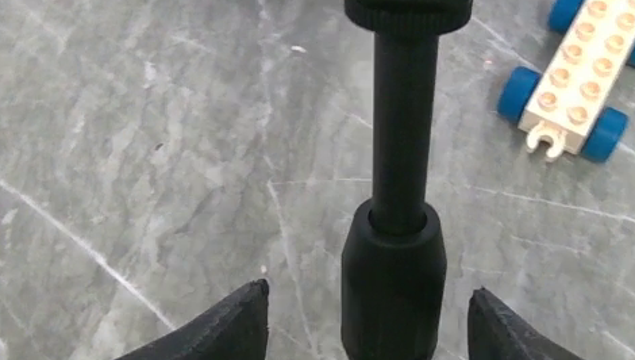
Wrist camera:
### Which is closer to the camera if you compare the spot at column 135, row 31 and the spot at column 508, row 119? Tell me briefly.
The spot at column 508, row 119 sits closer.

### Which is closer to the camera if you compare the spot at column 403, row 184 and the spot at column 497, row 64? Tell me briefly.
The spot at column 403, row 184 sits closer.

### Which is closer to the camera if you compare the spot at column 74, row 130 and the spot at column 499, row 271? Tell me briefly.
The spot at column 499, row 271 sits closer.

### From the viewpoint of this shot, is the spot at column 235, row 222 under 10 centimeters away?
Nope

### Now find how far the spot at column 499, row 271 is from the spot at column 235, row 222. Tell me briefly.
Straight line: 13.4 centimeters.

